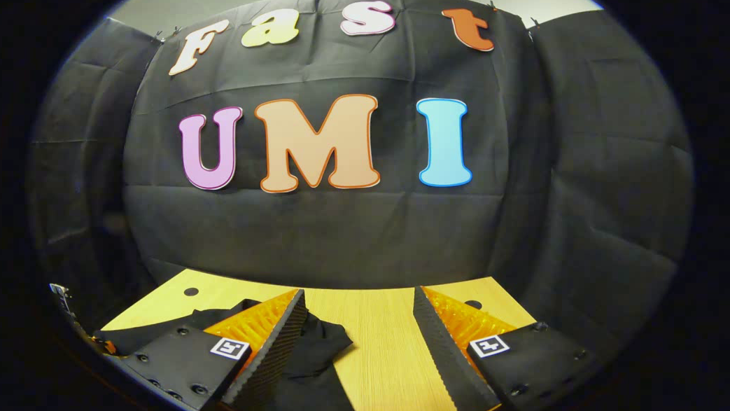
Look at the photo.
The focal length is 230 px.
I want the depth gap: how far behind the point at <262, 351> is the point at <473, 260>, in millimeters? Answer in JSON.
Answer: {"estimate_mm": 674}
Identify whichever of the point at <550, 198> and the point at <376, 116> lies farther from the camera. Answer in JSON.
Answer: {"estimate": "point at <550, 198>"}
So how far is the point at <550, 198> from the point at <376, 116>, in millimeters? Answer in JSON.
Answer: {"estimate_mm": 799}
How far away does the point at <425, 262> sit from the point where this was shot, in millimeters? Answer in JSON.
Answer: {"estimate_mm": 721}
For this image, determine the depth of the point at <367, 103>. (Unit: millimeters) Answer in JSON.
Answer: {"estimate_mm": 619}
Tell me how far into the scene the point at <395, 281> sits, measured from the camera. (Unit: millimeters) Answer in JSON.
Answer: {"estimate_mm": 725}
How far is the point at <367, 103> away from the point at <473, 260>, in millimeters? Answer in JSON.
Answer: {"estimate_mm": 686}
